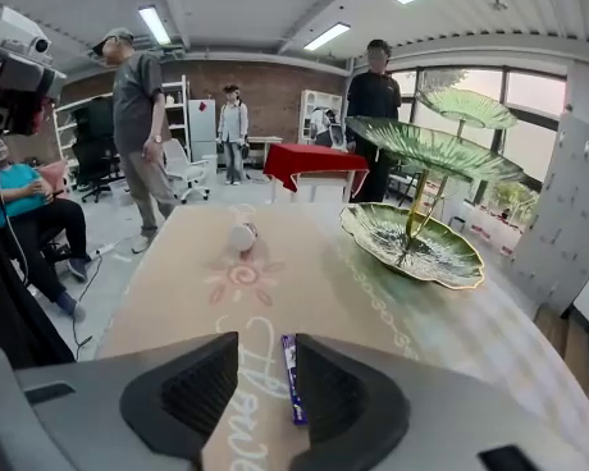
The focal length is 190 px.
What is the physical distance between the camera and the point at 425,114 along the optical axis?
3048 millimetres

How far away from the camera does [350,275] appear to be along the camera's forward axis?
266 mm

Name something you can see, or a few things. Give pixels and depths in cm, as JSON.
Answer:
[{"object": "tan table", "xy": [177, 297], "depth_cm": 19.3}]

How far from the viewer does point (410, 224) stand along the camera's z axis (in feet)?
0.784

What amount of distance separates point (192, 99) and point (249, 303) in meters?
4.968

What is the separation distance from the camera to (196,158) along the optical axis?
3618 millimetres

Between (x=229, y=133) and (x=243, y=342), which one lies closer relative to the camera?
(x=243, y=342)

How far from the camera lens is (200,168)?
229.5 cm

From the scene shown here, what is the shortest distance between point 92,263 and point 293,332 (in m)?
1.954

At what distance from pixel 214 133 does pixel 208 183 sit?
1.262m

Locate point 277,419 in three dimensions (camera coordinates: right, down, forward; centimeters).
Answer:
(-0.9, 13.5, 10.9)

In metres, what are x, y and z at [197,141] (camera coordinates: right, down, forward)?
(-1.941, -1.970, 3.468)

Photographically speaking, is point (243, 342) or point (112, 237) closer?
point (243, 342)

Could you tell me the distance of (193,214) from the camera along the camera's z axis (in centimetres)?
38.1

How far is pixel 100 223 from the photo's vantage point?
1671mm

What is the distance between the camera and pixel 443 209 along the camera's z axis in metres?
2.431

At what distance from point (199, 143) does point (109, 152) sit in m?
1.949

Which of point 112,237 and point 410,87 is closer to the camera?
point 112,237
